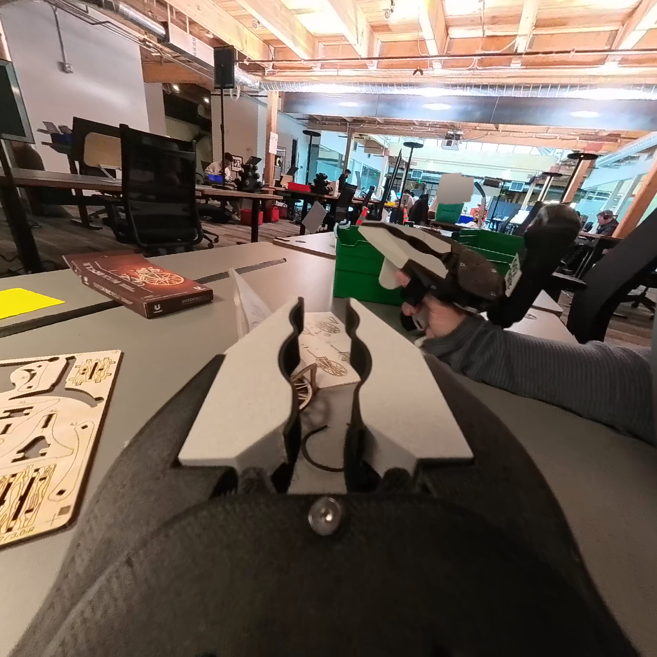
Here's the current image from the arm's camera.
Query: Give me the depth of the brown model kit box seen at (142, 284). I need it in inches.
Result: 14.3in
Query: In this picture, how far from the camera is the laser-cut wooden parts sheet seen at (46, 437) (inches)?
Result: 6.8in
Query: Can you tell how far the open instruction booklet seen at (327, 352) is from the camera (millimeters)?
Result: 315mm
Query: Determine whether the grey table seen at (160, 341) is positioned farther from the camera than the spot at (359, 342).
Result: yes
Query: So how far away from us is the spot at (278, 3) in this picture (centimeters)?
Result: 431.7cm
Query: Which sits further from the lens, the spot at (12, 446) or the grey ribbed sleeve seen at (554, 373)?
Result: the grey ribbed sleeve seen at (554, 373)
